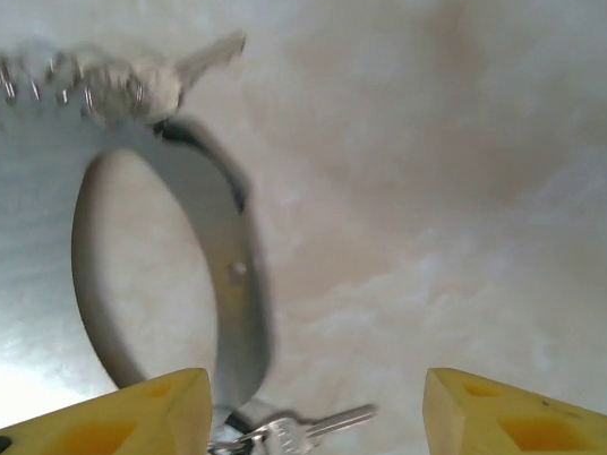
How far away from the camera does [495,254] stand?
0.624ft

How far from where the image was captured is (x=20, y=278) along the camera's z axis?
185 millimetres

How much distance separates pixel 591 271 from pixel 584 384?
0.168ft

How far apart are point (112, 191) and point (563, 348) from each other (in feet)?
0.675

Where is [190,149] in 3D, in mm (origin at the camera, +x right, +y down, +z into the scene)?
(-46, -32, 183)

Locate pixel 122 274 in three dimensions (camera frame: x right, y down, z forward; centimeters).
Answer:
(-7.5, 1.9, 18.6)

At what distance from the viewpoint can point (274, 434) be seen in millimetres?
193

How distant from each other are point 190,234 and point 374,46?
10.9 centimetres

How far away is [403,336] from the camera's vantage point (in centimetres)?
19.2

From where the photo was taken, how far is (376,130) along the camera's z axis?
0.185 metres

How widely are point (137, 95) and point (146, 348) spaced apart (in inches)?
4.12

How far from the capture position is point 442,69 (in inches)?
7.24

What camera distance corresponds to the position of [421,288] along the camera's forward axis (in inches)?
7.49

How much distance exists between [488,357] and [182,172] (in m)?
0.153

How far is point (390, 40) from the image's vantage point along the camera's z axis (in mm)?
183

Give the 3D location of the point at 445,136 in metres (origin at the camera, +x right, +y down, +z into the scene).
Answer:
(0.060, -0.039, 0.186)

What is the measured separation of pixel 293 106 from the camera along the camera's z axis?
183mm

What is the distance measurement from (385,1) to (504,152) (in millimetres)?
81
